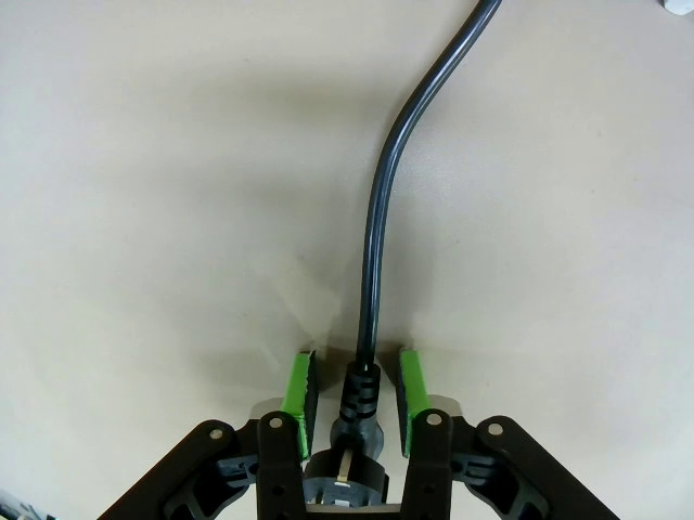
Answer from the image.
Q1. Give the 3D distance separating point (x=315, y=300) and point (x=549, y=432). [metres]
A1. 0.140

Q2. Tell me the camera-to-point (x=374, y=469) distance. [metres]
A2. 0.132

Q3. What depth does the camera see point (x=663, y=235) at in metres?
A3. 0.140

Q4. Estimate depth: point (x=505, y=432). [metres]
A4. 0.092

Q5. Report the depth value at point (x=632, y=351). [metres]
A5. 0.159

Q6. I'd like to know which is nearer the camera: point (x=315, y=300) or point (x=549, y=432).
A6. point (x=315, y=300)

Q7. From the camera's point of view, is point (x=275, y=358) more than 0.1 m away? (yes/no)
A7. Yes

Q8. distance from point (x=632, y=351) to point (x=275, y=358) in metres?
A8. 0.174

